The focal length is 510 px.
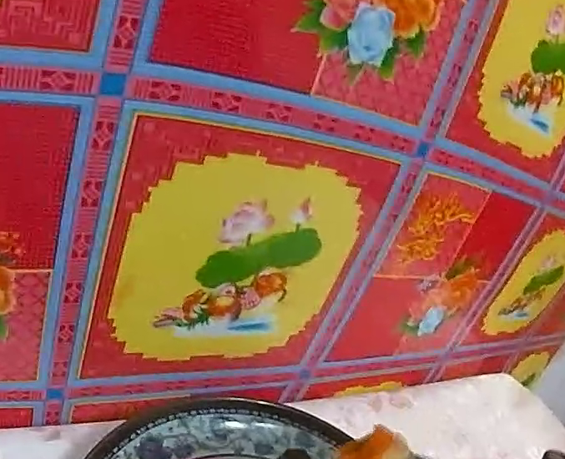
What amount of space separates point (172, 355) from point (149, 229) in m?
0.076

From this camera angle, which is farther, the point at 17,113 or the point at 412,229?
the point at 412,229

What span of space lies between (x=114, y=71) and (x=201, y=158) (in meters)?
0.047

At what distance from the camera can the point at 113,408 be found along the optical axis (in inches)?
9.34

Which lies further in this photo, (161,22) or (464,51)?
(464,51)

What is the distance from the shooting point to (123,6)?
139 mm

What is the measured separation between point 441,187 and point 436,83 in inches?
2.39

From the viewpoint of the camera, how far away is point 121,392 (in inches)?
9.17

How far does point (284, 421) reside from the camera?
247mm

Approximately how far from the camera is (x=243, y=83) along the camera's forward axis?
17.5 cm

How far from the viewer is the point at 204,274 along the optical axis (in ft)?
0.711

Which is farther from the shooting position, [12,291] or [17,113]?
[12,291]

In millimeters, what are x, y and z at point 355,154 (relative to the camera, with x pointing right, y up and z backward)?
(33, 33, -220)

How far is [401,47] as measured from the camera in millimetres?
200

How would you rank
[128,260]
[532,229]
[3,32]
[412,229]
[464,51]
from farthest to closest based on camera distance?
[532,229], [412,229], [464,51], [128,260], [3,32]

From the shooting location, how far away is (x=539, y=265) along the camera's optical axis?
1.249 ft

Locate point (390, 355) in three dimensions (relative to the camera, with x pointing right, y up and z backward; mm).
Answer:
(77, -82, -340)

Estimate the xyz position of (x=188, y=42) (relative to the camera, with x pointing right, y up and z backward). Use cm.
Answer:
(-2.7, 6.1, -15.6)

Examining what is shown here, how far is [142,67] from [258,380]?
0.191 m

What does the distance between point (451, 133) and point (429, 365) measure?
205 mm

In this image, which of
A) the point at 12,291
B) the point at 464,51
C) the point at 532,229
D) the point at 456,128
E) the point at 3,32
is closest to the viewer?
the point at 3,32

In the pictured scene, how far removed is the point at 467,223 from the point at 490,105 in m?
0.076

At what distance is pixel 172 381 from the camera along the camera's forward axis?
246 millimetres
